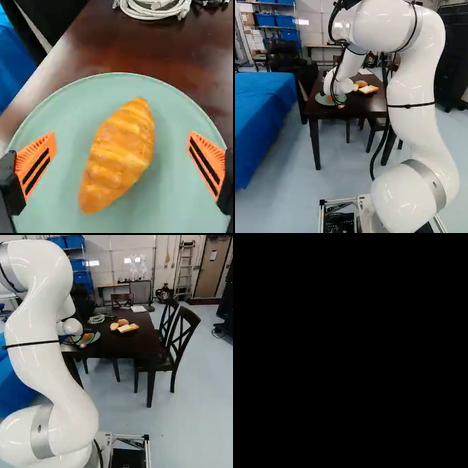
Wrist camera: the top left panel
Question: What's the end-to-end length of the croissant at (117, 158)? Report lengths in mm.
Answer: approximately 131 mm

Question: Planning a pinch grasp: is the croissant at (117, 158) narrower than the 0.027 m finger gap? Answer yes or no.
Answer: no

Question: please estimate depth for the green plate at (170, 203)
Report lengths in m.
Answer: approximately 0.170 m

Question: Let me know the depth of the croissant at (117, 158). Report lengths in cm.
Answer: approximately 16.2 cm

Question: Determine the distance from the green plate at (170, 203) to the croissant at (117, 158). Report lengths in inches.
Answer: approximately 2.9 in

